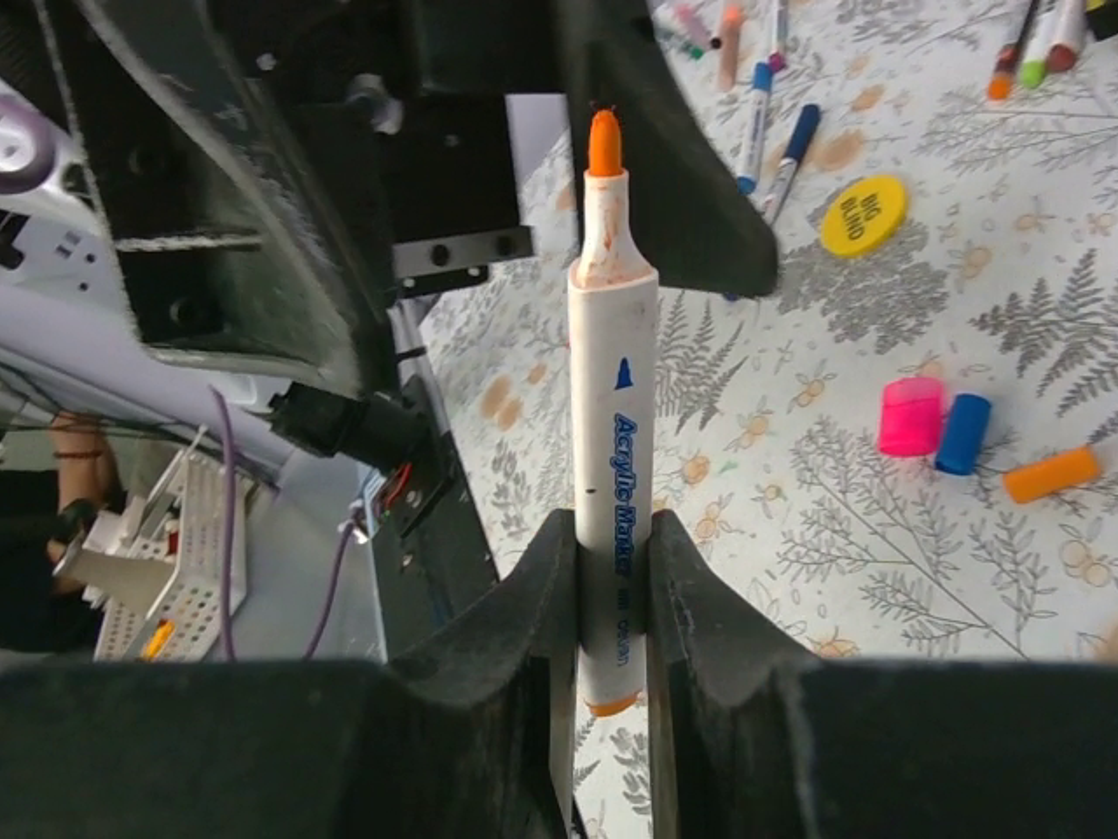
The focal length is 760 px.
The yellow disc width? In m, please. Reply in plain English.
A grasp on the yellow disc requires a jaw opening of about 0.050 m.
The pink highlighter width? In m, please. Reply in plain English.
Measured across, the pink highlighter comes to 0.024 m.
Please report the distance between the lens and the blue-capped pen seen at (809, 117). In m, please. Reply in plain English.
Relative to the camera, the blue-capped pen seen at (809, 117) sits at a depth of 0.476 m.
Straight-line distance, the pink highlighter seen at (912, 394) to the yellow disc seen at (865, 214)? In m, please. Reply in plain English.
In the real scene, the pink highlighter seen at (912, 394) and the yellow disc seen at (865, 214) are separated by 0.131 m, point to point.
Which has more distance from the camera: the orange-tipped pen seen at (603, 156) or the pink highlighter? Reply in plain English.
When the pink highlighter and the orange-tipped pen seen at (603, 156) are compared by camera distance, the farther is the pink highlighter.
